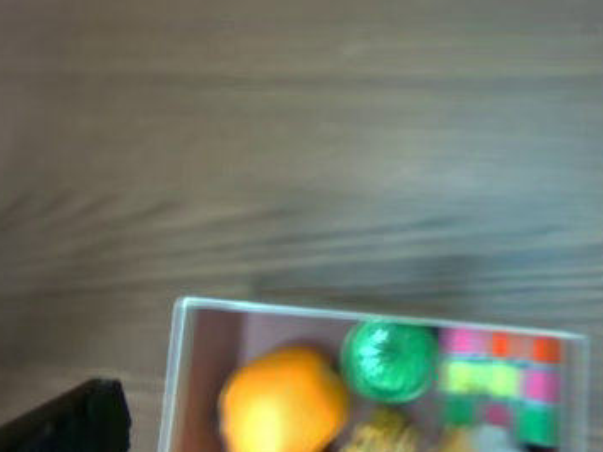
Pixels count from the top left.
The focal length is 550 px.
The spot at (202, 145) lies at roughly 39.6 centimetres from the camera.
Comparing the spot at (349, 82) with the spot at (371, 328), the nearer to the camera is the spot at (371, 328).
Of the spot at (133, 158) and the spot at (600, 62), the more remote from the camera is the spot at (133, 158).
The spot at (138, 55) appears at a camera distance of 41.7 centimetres.
